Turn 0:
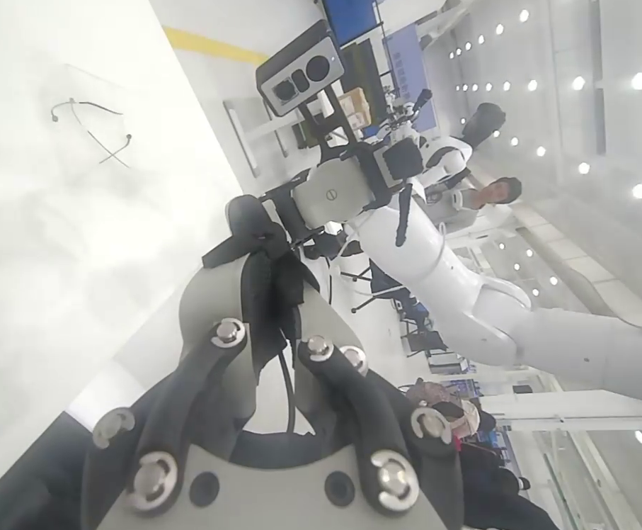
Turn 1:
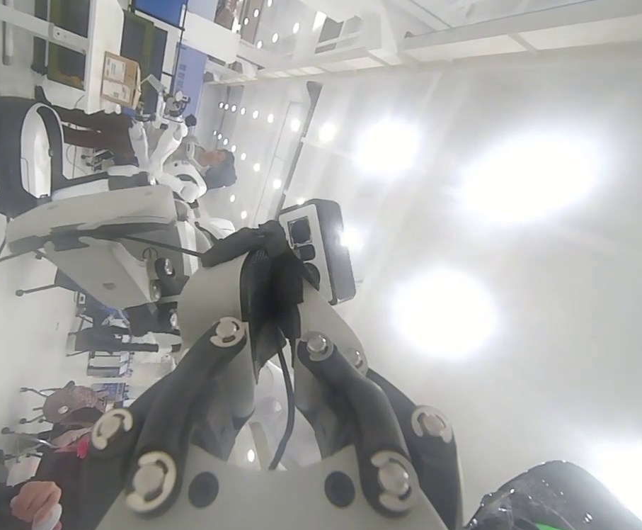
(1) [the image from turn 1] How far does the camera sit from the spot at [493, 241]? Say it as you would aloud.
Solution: three hundred fifty-two centimetres
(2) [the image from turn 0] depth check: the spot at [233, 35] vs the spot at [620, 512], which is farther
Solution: the spot at [620, 512]
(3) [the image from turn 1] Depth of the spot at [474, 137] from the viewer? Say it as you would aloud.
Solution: three hundred ninety-one centimetres
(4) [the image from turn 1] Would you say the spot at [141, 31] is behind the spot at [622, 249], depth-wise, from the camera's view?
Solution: no
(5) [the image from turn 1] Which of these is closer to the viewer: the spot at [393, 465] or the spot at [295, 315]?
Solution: the spot at [393, 465]
